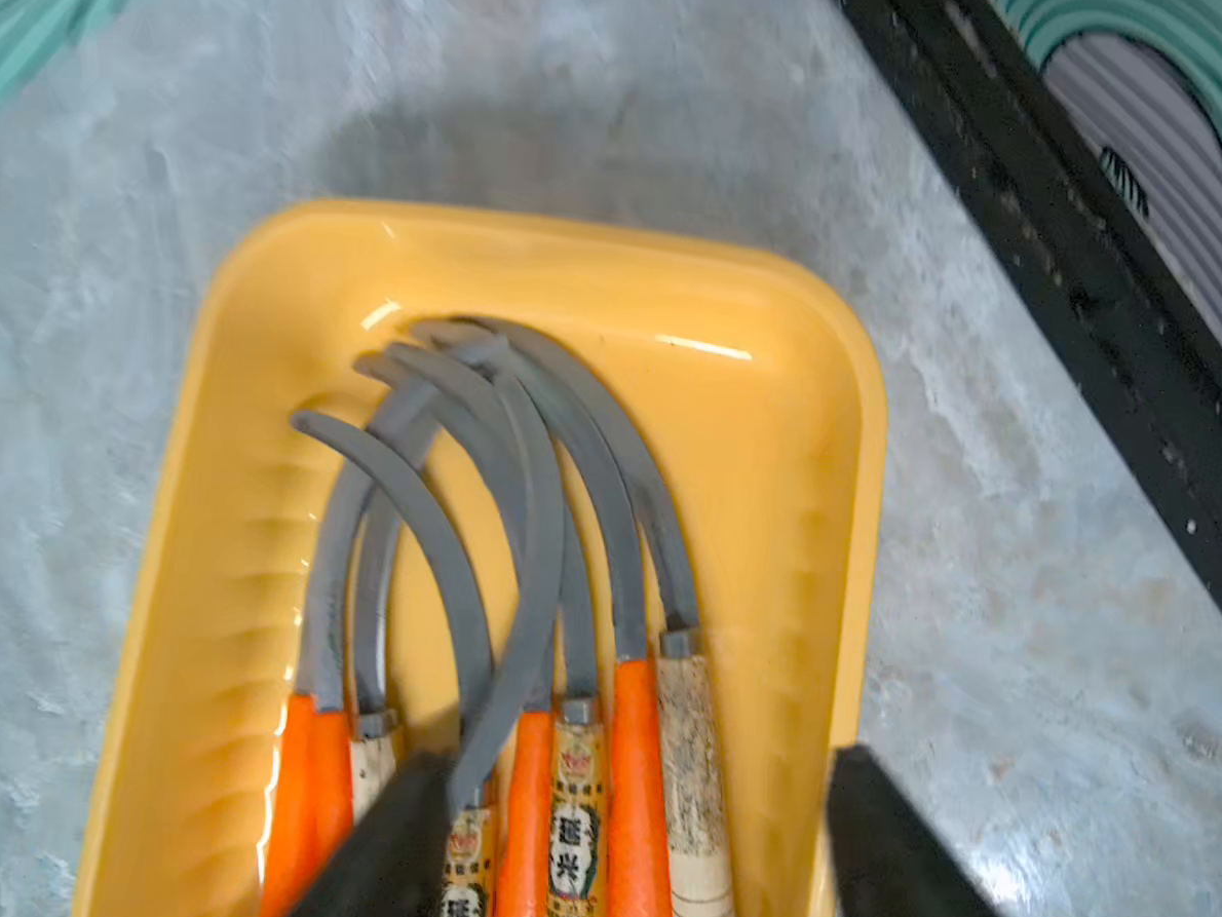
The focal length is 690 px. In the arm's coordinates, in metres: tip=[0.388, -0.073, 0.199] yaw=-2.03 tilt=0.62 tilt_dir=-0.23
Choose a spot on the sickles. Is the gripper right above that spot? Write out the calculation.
Sickles: at (560, 531)
Where the gripper would land: (702, 595)
Error right in the picture: about -0.057 m
Error up in the picture: about 0.023 m
Picture right, in the arm's axes = (cos(yaw), sin(yaw)) = (cos(-2.03), sin(-2.03)) = (-0.443, -0.896)
Picture up, in the arm's axes = (-sin(yaw), cos(yaw)) = (0.896, -0.443)
Move = error right * picture right + error up * picture up = -0.057 * (-0.443, -0.896) + 0.023 * (0.896, -0.443) = (0.046, 0.041) m
New position = tip + move = (0.388, -0.073) + (0.046, 0.041) = (0.434, -0.032) m
Distance to move = sqrt(0.046^2 + 0.041^2) = 0.062 m
Lined up (within 0.02 m)? 0.062 >= 0.02, so no
